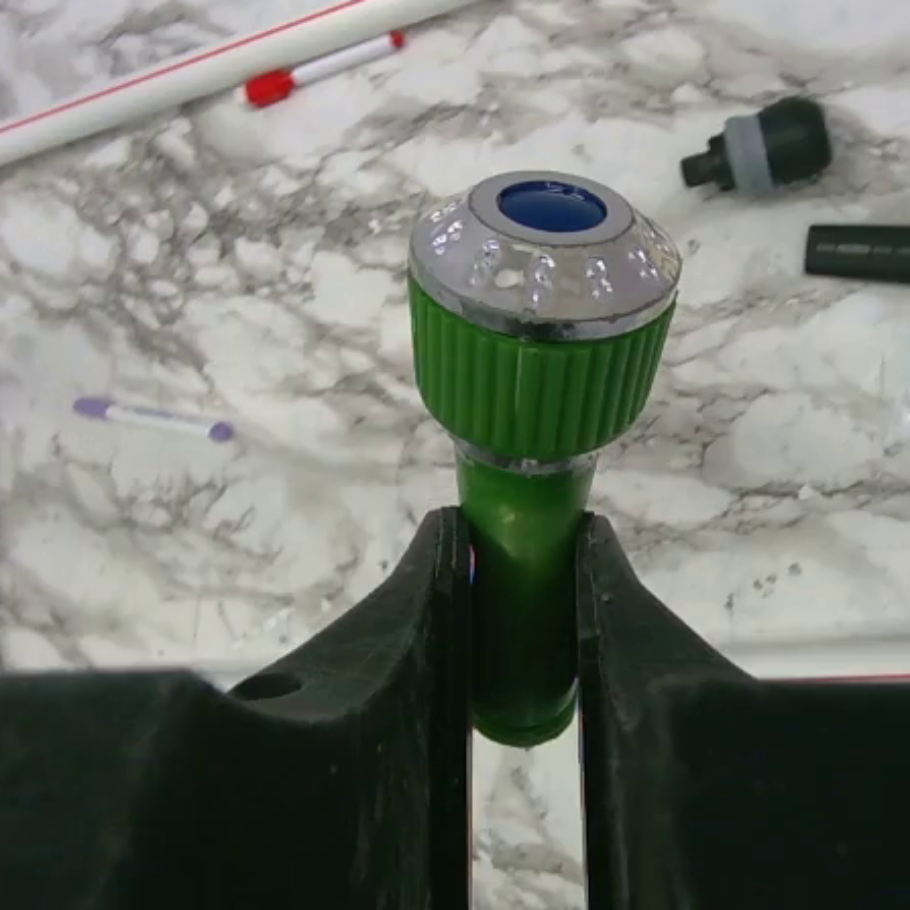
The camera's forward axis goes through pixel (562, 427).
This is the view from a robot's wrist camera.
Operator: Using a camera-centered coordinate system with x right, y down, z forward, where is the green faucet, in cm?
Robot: -0.3, -1.1, 10.0
